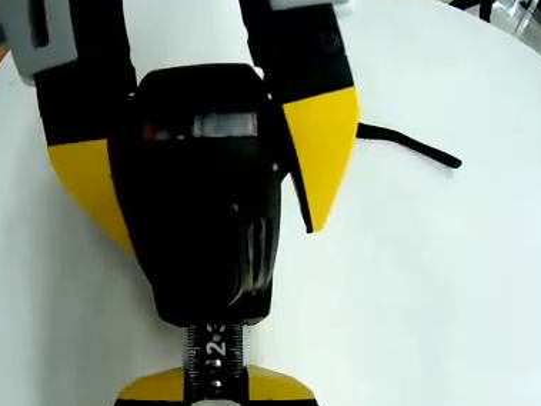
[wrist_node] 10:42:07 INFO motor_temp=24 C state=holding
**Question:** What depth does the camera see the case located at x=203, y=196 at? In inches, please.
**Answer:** 2.9 inches.

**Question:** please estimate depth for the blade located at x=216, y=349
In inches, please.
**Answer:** 4.2 inches.

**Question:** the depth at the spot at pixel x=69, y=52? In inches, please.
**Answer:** 2.4 inches.

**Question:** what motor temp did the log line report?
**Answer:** The log reported a motor temp of 24 C.

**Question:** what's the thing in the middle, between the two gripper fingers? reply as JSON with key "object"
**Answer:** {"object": "tape measure"}

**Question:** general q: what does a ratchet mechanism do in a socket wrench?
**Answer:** drives one way, slips freely the other

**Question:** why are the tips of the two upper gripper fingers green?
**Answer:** They aren't green, the tips are yellow.

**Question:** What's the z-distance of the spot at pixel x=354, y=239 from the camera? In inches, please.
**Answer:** 6.1 inches.

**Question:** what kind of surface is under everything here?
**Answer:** a plain white tabletop

